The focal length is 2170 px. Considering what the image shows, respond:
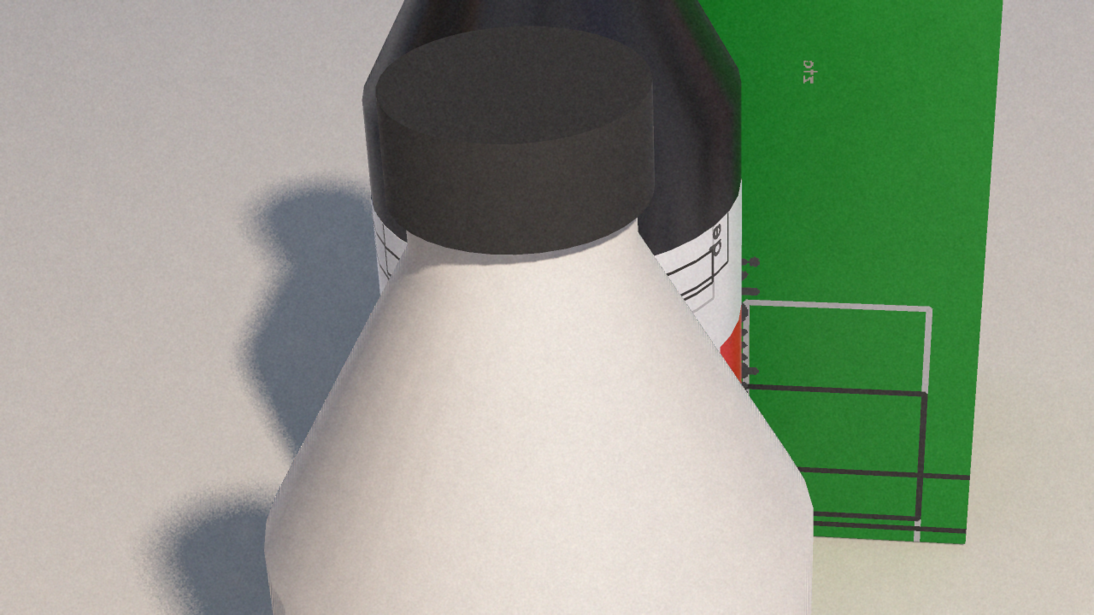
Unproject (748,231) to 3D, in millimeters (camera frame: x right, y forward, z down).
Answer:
(41, 438, -15)

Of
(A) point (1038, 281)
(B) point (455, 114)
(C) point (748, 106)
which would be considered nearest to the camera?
(B) point (455, 114)

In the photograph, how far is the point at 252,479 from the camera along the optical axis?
0.504 metres

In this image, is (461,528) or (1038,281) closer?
(461,528)

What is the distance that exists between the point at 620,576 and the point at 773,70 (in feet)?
0.660

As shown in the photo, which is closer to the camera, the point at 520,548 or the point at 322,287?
the point at 520,548

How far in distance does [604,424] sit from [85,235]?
400mm

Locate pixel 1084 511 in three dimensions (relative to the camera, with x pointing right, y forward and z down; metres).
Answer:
(0.119, 0.480, 0.045)

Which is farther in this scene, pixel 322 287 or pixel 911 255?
pixel 322 287

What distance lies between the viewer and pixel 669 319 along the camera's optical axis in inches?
9.59

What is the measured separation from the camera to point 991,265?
1.884ft

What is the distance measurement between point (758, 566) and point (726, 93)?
0.438ft

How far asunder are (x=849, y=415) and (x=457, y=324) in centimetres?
23.5

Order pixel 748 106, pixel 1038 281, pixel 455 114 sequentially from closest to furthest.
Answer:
pixel 455 114 → pixel 748 106 → pixel 1038 281

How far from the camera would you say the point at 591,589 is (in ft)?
0.772

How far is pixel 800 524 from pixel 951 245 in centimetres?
18.8

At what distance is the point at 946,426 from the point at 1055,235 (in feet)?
0.487

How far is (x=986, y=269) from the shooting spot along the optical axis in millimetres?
572

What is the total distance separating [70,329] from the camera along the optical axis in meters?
0.567

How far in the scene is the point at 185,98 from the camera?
2.250 ft

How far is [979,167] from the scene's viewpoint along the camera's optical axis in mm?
424

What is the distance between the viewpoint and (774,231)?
437 mm

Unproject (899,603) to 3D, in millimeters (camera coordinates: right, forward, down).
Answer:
(74, 455, 62)
